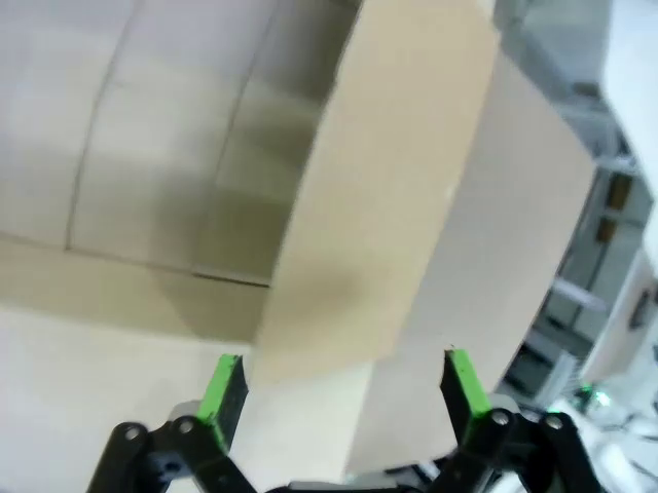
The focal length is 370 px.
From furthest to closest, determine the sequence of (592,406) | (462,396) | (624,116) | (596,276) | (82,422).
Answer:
(596,276), (592,406), (624,116), (82,422), (462,396)

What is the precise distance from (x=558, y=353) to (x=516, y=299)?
990 millimetres

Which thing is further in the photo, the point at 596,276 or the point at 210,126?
the point at 596,276

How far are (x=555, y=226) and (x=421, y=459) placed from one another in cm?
44.3

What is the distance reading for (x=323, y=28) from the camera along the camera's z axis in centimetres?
24.8

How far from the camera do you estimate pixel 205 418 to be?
0.10 m

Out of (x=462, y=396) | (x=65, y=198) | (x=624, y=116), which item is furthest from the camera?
(x=624, y=116)

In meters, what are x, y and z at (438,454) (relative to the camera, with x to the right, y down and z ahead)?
(0.198, 0.362, 0.589)

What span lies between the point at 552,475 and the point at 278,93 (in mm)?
271

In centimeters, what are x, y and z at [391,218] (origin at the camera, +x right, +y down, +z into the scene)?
(3.2, -1.9, 18.8)

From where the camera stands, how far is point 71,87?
190 millimetres

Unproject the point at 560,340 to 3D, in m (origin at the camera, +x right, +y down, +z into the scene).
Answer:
(1.114, 0.409, 1.518)

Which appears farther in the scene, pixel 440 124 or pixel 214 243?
pixel 214 243

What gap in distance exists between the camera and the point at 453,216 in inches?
14.72

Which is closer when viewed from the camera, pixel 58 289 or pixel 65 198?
pixel 58 289

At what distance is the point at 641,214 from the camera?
1990mm

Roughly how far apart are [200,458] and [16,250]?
22.7 cm

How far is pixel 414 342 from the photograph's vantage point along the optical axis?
16.57 inches

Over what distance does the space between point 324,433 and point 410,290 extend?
12.0 centimetres

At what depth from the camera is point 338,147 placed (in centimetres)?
14.8

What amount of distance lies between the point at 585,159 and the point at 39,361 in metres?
0.66

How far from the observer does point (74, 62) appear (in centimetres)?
18.4

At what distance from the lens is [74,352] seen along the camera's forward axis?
0.16 m
